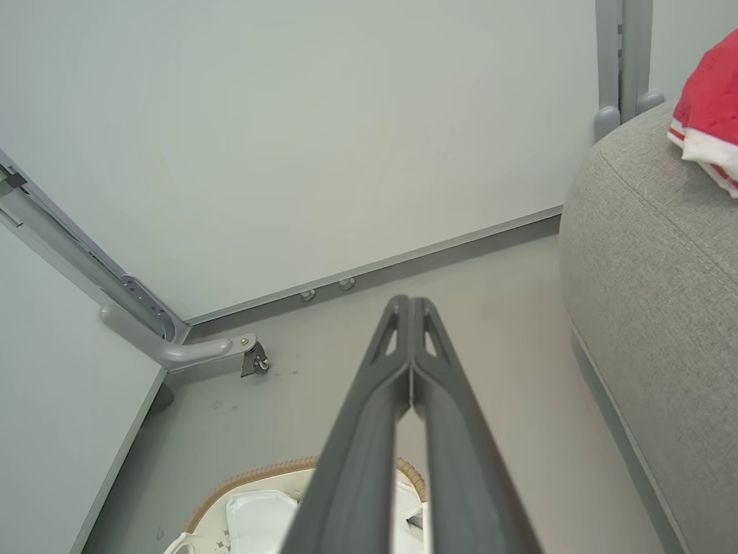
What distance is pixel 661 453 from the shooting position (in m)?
0.271

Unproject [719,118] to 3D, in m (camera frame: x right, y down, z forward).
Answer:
(0.212, -0.096, 0.205)

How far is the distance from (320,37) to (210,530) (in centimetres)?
64.4

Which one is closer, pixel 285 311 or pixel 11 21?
pixel 11 21

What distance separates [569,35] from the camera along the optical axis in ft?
1.644

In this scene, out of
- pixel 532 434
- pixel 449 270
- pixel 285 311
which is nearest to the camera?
pixel 532 434

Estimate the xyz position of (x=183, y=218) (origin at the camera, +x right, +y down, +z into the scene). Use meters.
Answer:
(-0.345, -0.109, 0.724)

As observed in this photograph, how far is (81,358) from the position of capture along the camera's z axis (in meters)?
0.650

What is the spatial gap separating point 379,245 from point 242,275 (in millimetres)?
298

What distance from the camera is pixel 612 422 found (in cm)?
45.0

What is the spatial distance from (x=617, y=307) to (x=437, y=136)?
1.352 feet

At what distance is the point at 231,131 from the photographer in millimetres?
615

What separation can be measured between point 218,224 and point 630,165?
0.663 meters

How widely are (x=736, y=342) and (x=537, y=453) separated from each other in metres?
0.338

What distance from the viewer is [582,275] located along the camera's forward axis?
35.1 cm

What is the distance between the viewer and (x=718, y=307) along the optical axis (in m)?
0.199

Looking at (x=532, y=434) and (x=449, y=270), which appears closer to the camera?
(x=532, y=434)

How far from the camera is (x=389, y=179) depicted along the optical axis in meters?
0.656

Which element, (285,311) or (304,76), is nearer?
(304,76)

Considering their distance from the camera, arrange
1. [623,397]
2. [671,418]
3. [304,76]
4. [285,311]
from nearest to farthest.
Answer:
[671,418]
[623,397]
[304,76]
[285,311]

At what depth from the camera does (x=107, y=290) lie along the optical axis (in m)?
0.754

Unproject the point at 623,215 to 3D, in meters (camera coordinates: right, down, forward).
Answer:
(0.204, -0.049, 0.285)

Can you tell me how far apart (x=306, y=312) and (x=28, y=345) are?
0.474 meters
